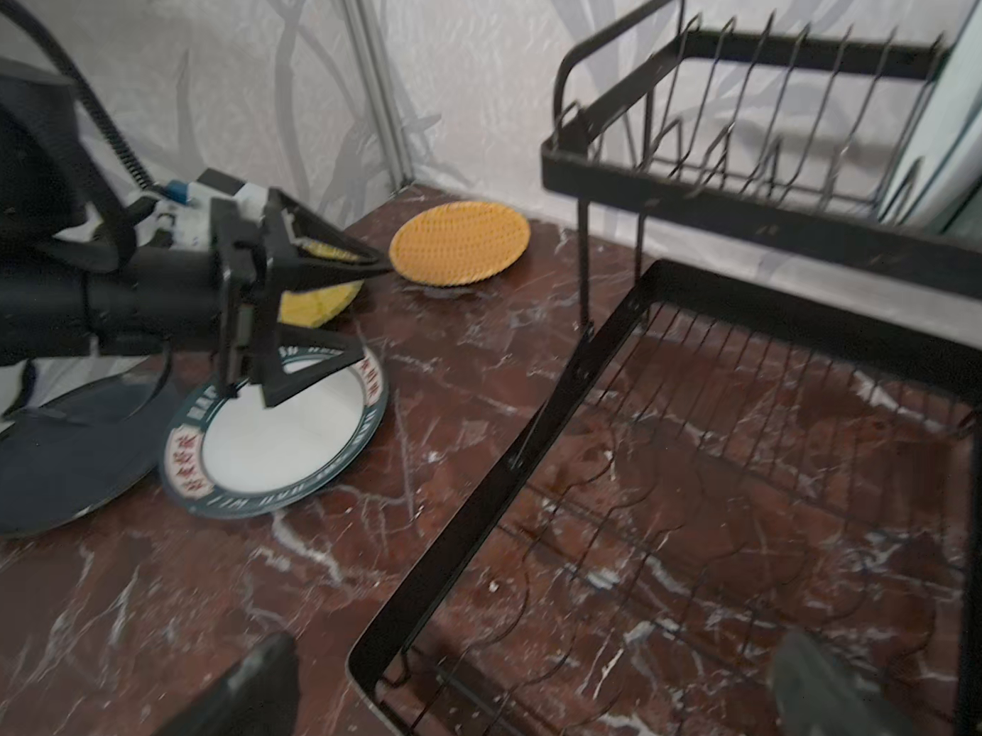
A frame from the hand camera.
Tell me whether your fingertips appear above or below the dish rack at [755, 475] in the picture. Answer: below
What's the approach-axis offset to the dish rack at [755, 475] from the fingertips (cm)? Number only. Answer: 25.2
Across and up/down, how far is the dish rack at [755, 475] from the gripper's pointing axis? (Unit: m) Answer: right 0.176, down 0.150
